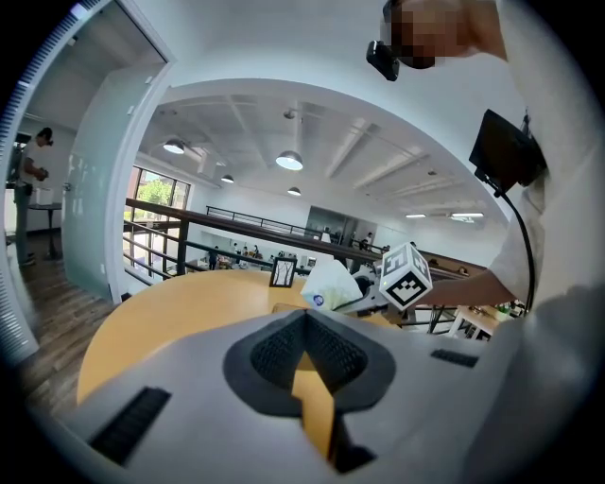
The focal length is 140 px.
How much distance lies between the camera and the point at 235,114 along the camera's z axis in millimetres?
2116

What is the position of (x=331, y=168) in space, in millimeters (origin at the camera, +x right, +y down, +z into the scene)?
(955, -2406, 4387)

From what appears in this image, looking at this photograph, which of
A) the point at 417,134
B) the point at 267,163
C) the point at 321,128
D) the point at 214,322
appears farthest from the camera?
the point at 267,163

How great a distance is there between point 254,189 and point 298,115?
3.30 meters

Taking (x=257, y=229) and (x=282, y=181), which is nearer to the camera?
(x=257, y=229)

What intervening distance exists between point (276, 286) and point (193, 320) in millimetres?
387

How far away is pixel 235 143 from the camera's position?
136.43 inches

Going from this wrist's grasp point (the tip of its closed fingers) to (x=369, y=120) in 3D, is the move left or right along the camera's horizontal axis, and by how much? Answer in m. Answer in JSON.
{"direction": "right", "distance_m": 0.499}

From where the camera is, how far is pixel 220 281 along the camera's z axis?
1.780ft

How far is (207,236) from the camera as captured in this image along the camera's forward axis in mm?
4846

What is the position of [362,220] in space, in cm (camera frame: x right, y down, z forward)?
(226.4, -77.2, 512.3)

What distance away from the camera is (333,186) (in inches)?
192.13

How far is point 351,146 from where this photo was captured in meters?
2.98

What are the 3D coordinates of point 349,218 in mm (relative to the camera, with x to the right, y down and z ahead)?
(1751, -838, 5163)

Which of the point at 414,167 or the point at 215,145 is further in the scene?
the point at 215,145

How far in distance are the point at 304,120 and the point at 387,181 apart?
3.01 metres

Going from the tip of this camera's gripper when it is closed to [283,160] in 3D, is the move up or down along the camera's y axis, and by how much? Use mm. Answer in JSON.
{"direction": "up", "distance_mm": 1334}

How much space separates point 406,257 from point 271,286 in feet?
1.86

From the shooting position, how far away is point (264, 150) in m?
3.84

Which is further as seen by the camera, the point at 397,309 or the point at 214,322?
the point at 214,322

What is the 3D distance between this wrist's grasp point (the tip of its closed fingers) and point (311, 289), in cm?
15.5

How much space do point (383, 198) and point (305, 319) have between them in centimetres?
573.3

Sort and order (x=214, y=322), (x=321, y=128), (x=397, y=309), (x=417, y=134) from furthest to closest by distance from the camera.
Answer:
(x=321, y=128)
(x=417, y=134)
(x=214, y=322)
(x=397, y=309)

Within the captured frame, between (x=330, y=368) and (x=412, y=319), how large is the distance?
11.55 inches

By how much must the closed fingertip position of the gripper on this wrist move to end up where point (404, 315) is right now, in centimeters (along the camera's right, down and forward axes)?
(19.8, 9.7, 12.5)

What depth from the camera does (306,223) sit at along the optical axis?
507.7cm

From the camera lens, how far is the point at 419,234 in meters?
4.76
